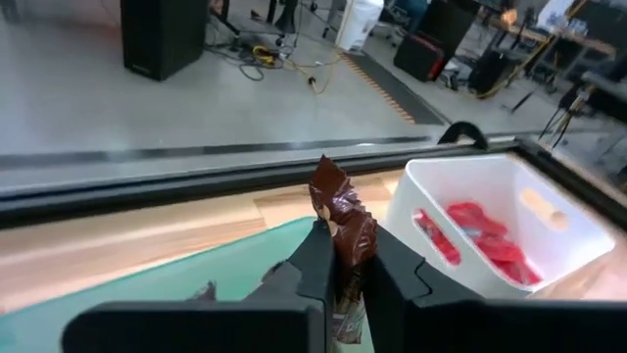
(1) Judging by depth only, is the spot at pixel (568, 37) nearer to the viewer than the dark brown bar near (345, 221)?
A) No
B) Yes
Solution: A
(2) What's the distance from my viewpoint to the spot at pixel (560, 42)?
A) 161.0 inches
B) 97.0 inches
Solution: A
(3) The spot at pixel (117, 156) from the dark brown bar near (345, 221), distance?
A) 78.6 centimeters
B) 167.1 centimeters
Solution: B
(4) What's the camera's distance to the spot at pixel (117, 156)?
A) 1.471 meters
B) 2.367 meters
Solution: A
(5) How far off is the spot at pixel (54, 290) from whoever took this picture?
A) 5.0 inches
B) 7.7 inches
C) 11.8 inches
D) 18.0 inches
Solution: B
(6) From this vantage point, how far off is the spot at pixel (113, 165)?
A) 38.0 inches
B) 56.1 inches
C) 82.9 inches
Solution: B
